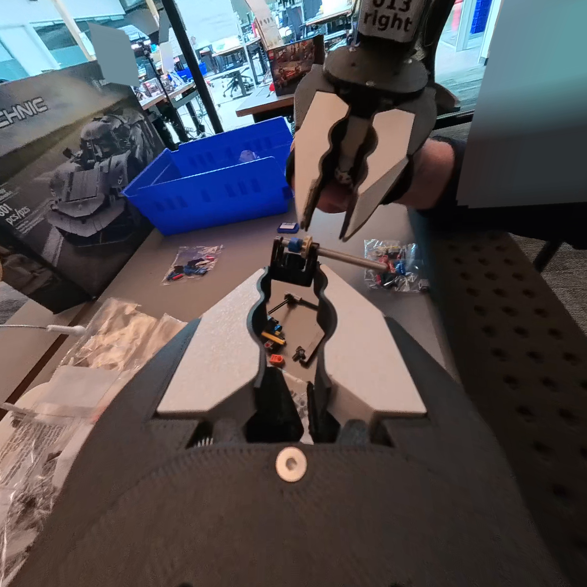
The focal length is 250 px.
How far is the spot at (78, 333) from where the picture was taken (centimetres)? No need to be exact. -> Somewhere near 21 cm.
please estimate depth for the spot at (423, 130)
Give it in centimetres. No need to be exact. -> Roughly 15 cm.
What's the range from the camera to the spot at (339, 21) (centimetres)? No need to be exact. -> The spot at (339, 21) sits about 427 cm away.
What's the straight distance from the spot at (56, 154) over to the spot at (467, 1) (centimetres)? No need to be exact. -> I get 537 cm.
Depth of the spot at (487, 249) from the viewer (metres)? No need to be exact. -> About 0.27 m.
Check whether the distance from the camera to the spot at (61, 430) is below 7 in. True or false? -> False.
